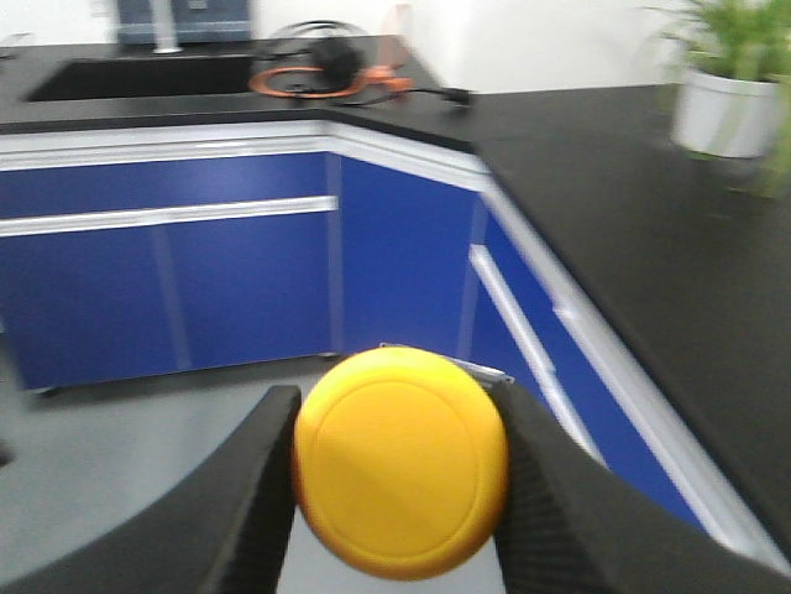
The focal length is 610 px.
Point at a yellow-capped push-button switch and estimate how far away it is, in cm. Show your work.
Location: (402, 448)
Edge pixels: (294, 462), (507, 462)
Size in pixels = 507 - 294 = 213 px
True size: about 3.6 cm
Distance = focal length * true size / size in pixels = 610 * 3.6 / 213 = 10.3 cm
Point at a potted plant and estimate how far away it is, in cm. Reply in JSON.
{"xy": [734, 56], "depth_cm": 98.8}
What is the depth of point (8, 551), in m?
1.276
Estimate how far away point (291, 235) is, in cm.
145.4
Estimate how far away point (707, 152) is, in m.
1.024
